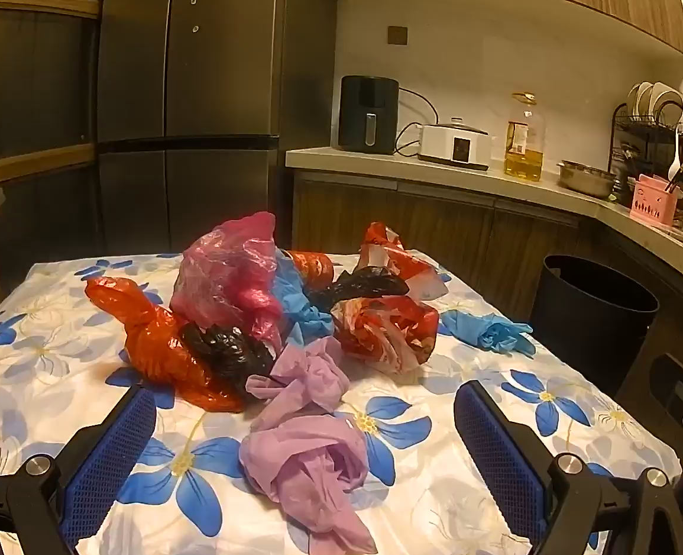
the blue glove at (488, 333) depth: 414 mm
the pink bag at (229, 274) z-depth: 306 mm
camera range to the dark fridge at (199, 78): 899 mm
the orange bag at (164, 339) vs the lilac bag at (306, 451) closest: The lilac bag
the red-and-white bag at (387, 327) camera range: 338 mm
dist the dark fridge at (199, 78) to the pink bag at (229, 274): 886 mm
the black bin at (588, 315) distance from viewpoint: 424 mm
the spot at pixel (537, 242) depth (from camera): 1010 mm
